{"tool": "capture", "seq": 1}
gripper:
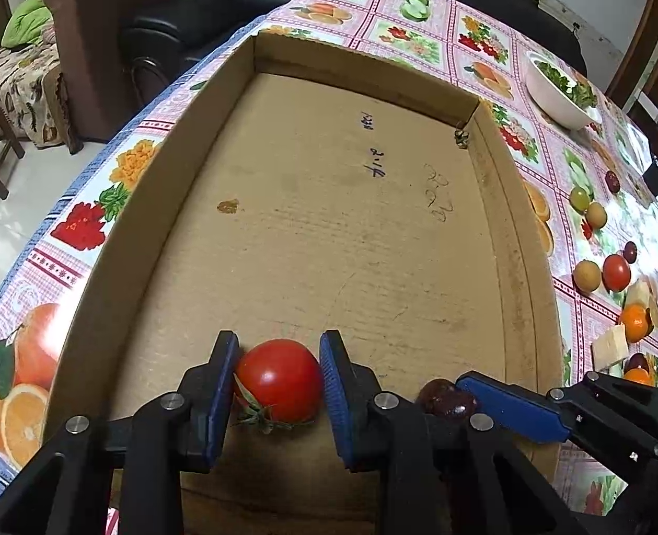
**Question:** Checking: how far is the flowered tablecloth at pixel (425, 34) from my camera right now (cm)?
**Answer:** From the lens, the flowered tablecloth at pixel (425, 34) is about 36.5cm away.

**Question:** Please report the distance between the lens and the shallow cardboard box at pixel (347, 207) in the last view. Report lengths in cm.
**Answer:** The z-distance from the camera to the shallow cardboard box at pixel (347, 207) in the last view is 17.9cm.

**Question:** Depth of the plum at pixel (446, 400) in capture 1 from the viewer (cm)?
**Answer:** The plum at pixel (446, 400) in capture 1 is at a depth of 12.2cm.

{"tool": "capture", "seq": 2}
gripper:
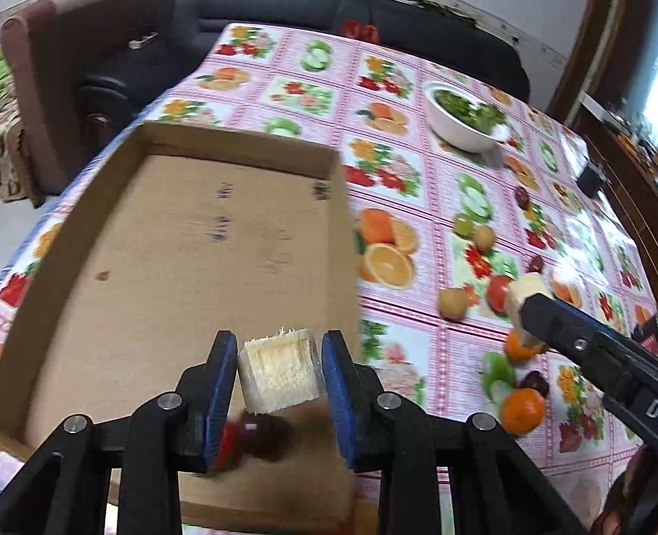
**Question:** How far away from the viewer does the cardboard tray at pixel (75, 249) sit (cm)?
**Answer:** The depth of the cardboard tray at pixel (75, 249) is 18.5cm.

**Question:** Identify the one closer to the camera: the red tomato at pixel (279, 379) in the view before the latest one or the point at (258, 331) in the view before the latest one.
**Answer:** Of the red tomato at pixel (279, 379) in the view before the latest one and the point at (258, 331) in the view before the latest one, nearest the camera position is the red tomato at pixel (279, 379) in the view before the latest one.

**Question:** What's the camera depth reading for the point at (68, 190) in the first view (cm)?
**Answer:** The scene depth at the point at (68, 190) in the first view is 15.5cm.

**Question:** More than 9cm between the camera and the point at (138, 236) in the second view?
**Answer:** yes

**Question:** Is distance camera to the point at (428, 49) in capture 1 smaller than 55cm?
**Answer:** yes

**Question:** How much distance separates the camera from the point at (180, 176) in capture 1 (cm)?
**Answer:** The photo places the point at (180, 176) in capture 1 at a depth of 15.0cm.

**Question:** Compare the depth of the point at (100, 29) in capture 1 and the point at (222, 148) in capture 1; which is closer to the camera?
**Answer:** In the comparison between the point at (100, 29) in capture 1 and the point at (222, 148) in capture 1, the closer to the camera is the point at (222, 148) in capture 1.

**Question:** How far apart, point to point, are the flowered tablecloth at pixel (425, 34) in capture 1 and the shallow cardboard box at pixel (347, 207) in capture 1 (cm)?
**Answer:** The real-world distance between the flowered tablecloth at pixel (425, 34) in capture 1 and the shallow cardboard box at pixel (347, 207) in capture 1 is approximately 38.0cm.

